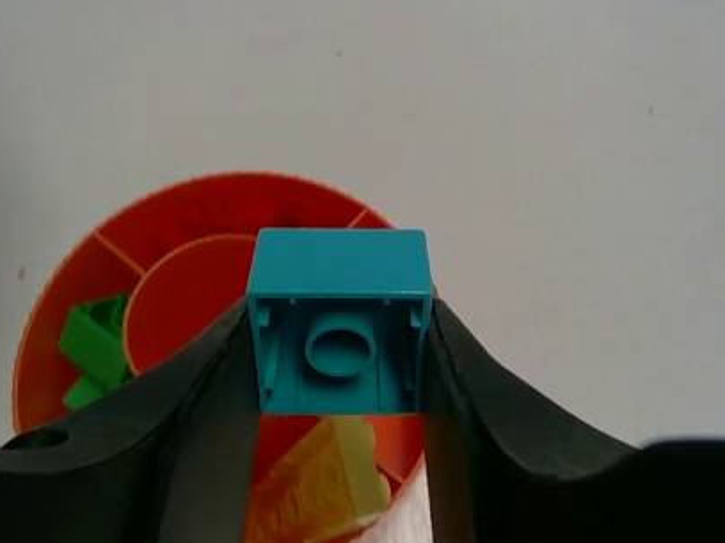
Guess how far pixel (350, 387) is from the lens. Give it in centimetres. 13cm.
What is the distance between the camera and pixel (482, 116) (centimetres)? 41cm.
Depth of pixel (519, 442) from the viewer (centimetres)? 8cm.
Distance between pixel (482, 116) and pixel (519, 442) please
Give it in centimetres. 36cm.
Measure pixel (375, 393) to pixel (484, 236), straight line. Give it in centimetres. 26cm.
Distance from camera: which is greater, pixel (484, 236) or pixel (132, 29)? Pixel (132, 29).
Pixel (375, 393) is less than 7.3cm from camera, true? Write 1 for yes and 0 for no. 0
